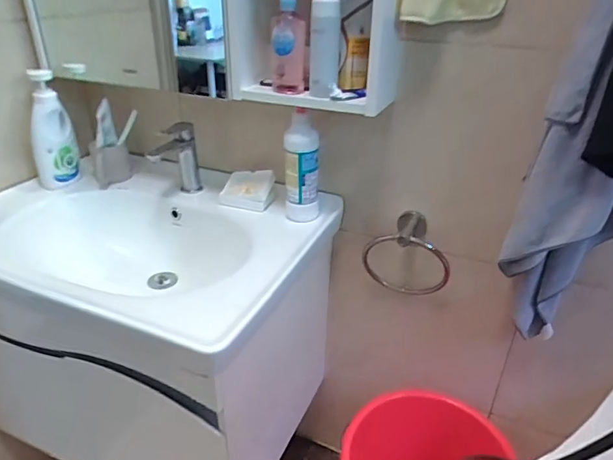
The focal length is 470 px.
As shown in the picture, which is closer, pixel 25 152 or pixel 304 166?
pixel 304 166

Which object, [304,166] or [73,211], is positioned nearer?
[304,166]

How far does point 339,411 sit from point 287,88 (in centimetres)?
92.7

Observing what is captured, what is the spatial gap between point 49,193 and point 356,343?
798mm

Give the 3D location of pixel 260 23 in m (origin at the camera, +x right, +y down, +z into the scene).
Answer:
(-0.084, -0.376, 0.849)

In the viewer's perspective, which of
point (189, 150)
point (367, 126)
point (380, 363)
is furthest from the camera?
point (380, 363)

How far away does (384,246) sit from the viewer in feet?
3.03

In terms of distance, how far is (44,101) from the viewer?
98.8cm

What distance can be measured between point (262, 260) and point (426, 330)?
50.0 cm

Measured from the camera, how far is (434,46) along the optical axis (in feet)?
2.48

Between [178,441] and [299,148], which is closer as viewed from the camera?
[299,148]

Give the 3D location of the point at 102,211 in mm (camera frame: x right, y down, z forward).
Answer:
(-448, -41, 1026)

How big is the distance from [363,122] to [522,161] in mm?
308

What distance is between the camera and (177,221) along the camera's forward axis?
1040 mm

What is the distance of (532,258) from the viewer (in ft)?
2.53

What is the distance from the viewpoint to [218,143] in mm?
1024

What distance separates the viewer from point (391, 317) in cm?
119.1

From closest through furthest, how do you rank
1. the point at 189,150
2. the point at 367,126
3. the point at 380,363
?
the point at 367,126, the point at 189,150, the point at 380,363

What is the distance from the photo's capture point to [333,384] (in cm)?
121.2

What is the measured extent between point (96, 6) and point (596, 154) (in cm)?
112.9

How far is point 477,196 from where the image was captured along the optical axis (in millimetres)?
896

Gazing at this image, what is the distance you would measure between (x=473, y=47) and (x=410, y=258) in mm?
410

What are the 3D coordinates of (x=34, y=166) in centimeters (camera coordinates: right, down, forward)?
(-64.2, -15.0, 110.1)
